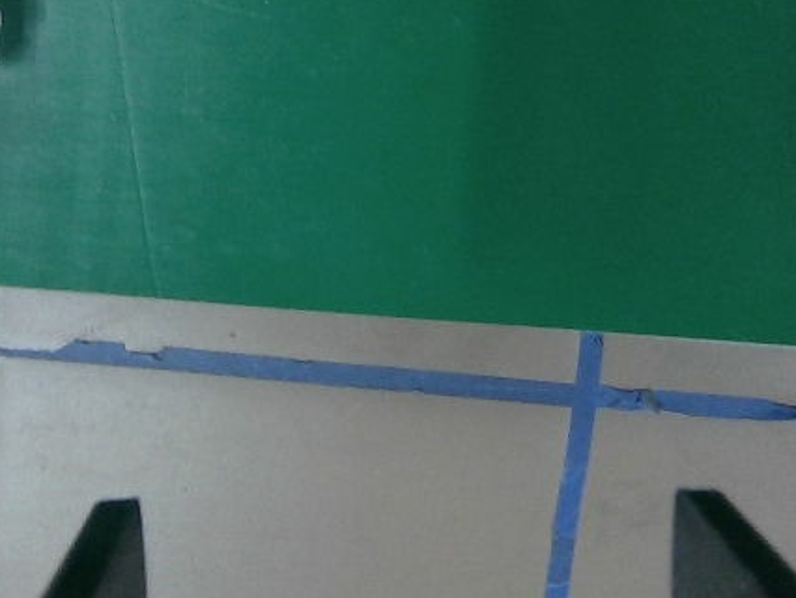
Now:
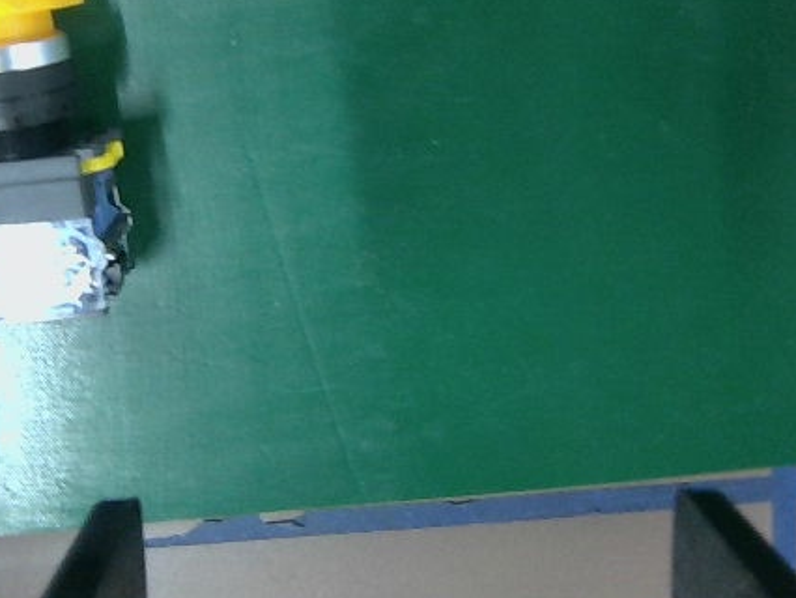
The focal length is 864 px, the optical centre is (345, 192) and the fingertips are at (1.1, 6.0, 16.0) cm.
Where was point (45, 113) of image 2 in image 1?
out of view
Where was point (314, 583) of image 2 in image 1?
[163, 414]
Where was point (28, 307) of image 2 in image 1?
out of view
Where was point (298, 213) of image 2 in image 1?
[143, 41]
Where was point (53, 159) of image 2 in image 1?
out of view
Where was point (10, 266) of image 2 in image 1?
out of view
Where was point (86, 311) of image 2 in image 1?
out of view
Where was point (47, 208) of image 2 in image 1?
out of view
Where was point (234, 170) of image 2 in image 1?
out of view
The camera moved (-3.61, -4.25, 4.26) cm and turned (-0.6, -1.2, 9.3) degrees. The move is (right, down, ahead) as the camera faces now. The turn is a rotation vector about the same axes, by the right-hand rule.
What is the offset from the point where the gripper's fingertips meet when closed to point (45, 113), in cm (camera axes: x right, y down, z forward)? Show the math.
In image 1: out of view, so can't triangulate
Depth by eye ≈ 20.9 cm
Right of the camera = (x - centre x) * depth / focal length = (45 - 345) * 20.9 / 864 = -7.3 cm
Down from the camera = (y - centre y) * depth / focal length = (113 - 192) * 20.9 / 864 = -1.9 cm
Offset = (right, down, depth) - fingertips = (-7.3, -1.9, 20.9) - (1.1, 6.0, 16.0) = (-8.4, -7.9, 4.9) cm
Between the fingers? no
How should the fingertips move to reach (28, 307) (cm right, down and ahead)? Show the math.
In image 1: out of view, so can't triangulate
Depth by eye ≈ 20.8 cm
Right of the camera = (x - centre x) * depth / focal length = (28 - 345) * 20.8 / 864 = -7.6 cm
Down from the camera = (y - centre y) * depth / focal length = (307 - 192) * 20.8 / 864 = 2.8 cm
Offset = (right, down, depth) - fingertips = (-7.6, 2.8, 20.8) - (1.1, 6.0, 16.0) = (-8.7, -3.2, 4.8) cm
Between the fingers? no
